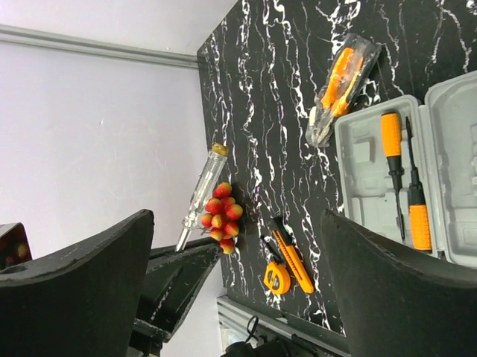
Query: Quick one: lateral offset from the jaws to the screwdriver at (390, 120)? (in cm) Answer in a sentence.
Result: The lateral move that lines the hand up with the screwdriver at (390, 120) is 18.8 cm right.
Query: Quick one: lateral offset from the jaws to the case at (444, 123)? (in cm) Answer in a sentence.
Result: The lateral move that lines the hand up with the case is 22.9 cm right.
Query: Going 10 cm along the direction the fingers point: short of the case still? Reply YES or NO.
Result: YES.
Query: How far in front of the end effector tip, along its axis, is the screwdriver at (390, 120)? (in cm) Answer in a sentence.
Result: The along-axis distance from the fingertips to the screwdriver at (390, 120) works out to 20.9 cm.
